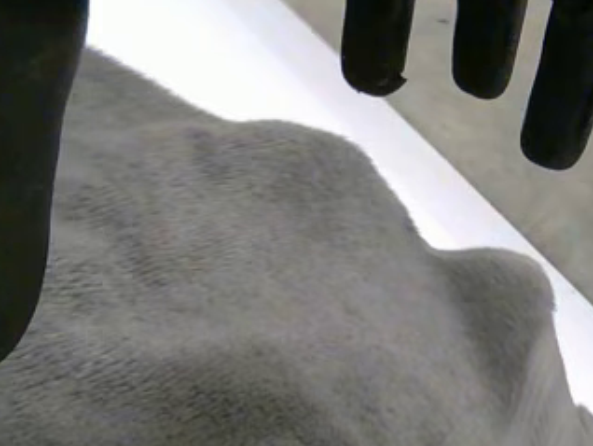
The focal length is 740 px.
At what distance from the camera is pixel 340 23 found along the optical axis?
839 mm

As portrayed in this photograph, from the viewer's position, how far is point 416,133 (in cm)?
76.1

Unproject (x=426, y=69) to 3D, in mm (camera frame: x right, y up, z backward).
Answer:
(134, 156, -765)

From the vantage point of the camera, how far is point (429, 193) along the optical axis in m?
0.663

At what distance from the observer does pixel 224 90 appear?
61.4 cm

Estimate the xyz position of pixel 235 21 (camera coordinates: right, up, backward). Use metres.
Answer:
(-0.057, 0.195, -0.749)

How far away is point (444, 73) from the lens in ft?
2.465

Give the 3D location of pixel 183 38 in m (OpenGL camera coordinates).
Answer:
(-0.094, 0.155, -0.653)

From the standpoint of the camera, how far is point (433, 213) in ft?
2.073

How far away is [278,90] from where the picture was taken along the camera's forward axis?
0.671m

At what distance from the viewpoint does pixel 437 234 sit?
606mm

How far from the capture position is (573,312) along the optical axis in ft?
2.016
